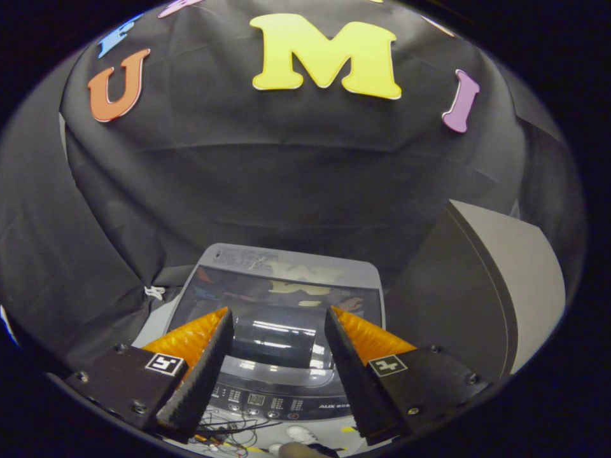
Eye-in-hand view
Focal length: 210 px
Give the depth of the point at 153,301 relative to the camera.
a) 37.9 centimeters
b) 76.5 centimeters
b
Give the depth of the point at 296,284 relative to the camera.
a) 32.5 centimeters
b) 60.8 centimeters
a
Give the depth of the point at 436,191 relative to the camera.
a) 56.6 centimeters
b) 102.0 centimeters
a
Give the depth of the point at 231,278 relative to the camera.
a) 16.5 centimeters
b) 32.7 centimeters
b
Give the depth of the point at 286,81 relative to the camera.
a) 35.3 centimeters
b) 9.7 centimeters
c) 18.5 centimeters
a
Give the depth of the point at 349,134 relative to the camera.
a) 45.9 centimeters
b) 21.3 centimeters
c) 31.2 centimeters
a
